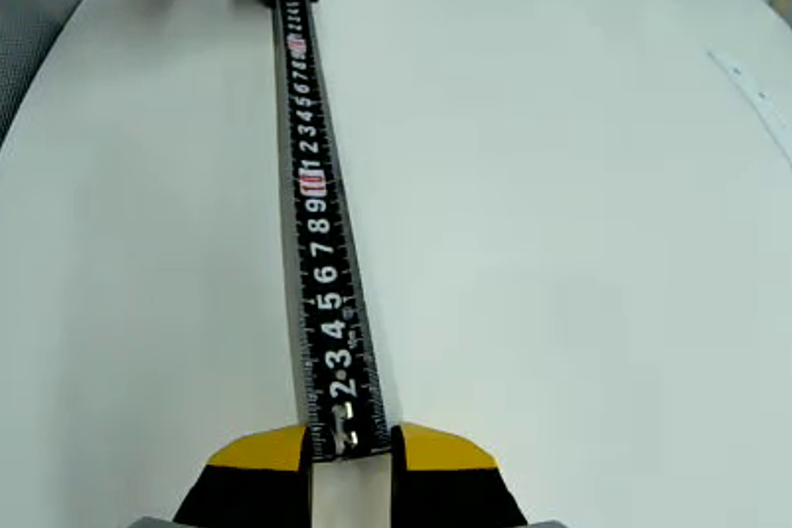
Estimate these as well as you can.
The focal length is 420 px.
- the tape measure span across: 2.3 cm.
